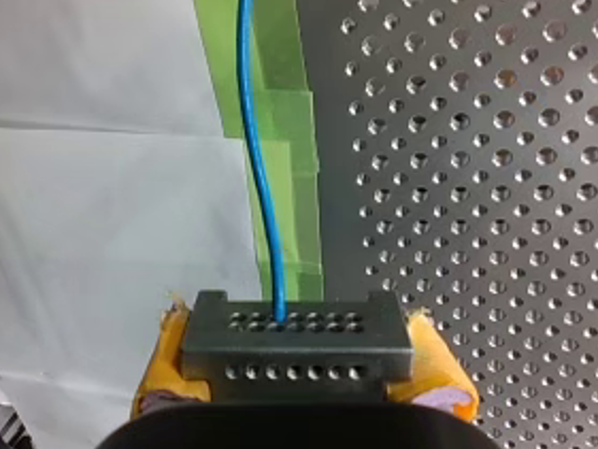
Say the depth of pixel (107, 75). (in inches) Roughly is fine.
14 inches.
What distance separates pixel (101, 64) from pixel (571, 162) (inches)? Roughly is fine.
10 inches.
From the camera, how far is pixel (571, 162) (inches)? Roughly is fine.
12 inches.
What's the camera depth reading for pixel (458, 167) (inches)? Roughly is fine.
13 inches.
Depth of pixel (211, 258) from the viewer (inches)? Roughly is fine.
16 inches.
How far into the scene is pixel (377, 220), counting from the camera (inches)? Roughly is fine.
14 inches.
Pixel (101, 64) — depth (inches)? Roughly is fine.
14 inches.
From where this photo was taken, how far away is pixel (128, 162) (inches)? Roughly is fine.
15 inches.
